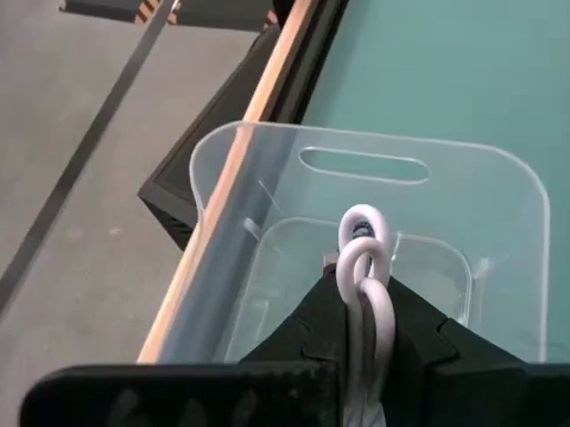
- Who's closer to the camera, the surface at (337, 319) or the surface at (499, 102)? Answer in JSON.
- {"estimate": "surface at (337, 319)"}
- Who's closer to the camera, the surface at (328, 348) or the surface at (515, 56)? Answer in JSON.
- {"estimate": "surface at (328, 348)"}
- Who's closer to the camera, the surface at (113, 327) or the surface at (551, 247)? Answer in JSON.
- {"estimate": "surface at (551, 247)"}
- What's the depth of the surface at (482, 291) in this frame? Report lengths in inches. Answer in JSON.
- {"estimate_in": 7.5}
